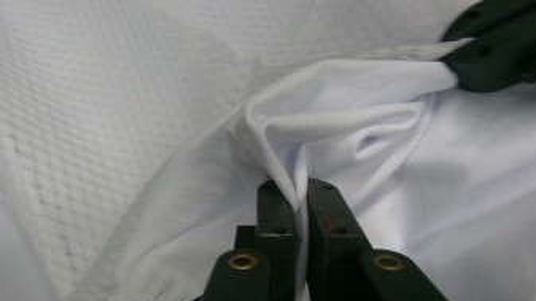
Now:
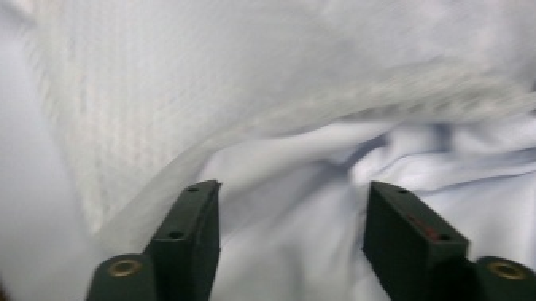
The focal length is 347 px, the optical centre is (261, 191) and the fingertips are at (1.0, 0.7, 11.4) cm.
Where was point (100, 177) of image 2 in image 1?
[60, 236]
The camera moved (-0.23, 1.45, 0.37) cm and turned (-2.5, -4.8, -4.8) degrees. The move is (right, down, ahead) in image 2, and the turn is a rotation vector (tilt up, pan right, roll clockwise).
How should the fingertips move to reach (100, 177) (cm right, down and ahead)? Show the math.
Same point in image 1: (60, 236)
Lens distortion: small
Without the rotation = (60, 236) rotated by (2.5, 4.8, 4.8) degrees = (95, 204)
Shift in y = 204 - 177 = 27 px
Pixels from centre = 204 - 191 = 13 px
Depth = (focal length × move down - pixels from centre × move ahead) / shift = (347 × 1.45 - 13 × 0.37) / 27 = (503.15 - 4.81) / 27 = 498.34 / 27 = 18.5 cm
Right of the camera = (x - centre x) × depth / focal length = (100 - 261) × 18.5 / 347 = -8.6 cm
Down from the camera = (y - centre y) × depth / focal length = (177 - 191) × 18.5 / 347 = -0.7 cm
From the fingertips = (right, down, depth) - fingertips = (-8.6, -0.7, 18.5) - (1.0, 0.7, 11.4) = (-9.6, -1.4, 7.1) cm
Would the fingertips close on that exact spot? no
